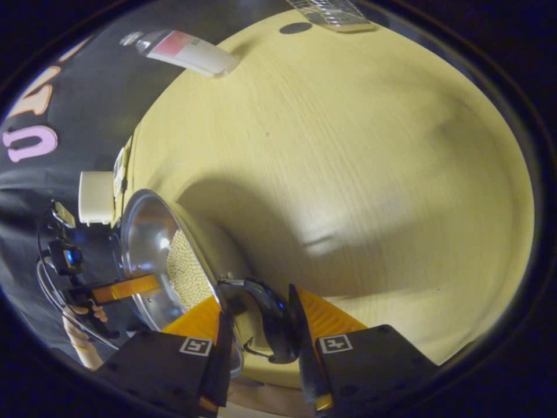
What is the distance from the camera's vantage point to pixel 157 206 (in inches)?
7.81

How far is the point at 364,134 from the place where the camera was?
0.434 feet

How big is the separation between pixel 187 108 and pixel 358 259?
35.0 centimetres

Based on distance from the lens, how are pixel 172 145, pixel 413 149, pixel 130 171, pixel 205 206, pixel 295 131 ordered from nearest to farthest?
1. pixel 413 149
2. pixel 295 131
3. pixel 205 206
4. pixel 172 145
5. pixel 130 171

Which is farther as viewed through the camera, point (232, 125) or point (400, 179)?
point (232, 125)

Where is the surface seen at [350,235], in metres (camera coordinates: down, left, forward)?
(0.024, -0.058, 0.141)

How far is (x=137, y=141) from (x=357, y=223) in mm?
575

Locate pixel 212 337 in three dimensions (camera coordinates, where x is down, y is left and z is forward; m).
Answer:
(0.074, 0.032, 0.069)

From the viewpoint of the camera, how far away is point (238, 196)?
0.197m

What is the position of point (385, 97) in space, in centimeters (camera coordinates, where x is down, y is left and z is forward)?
(-11.3, -10.0, 11.7)

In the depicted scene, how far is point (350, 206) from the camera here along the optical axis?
0.141 metres

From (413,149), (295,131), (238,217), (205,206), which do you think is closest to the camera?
(413,149)

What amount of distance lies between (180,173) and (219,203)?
0.111 meters

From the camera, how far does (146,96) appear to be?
1.009ft

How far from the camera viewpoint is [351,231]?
14.1 cm

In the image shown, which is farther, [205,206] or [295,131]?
[205,206]

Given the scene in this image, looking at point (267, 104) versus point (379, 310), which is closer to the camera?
point (379, 310)

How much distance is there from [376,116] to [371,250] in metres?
0.126

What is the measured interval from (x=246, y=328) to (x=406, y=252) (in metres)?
0.140

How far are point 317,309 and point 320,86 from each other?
21.7cm

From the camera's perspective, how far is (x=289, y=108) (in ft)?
0.538

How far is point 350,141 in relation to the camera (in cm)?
13.9

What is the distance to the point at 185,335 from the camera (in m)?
0.066
